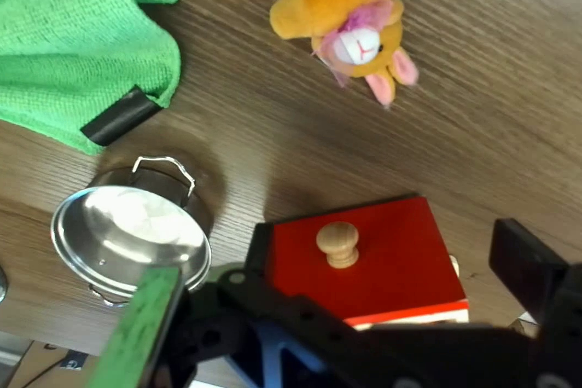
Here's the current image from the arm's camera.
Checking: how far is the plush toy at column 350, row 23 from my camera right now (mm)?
179
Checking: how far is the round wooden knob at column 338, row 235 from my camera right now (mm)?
223
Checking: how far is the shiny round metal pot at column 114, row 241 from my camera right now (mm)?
295
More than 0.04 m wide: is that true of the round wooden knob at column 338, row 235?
No.
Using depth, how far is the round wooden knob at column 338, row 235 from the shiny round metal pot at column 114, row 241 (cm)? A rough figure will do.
18
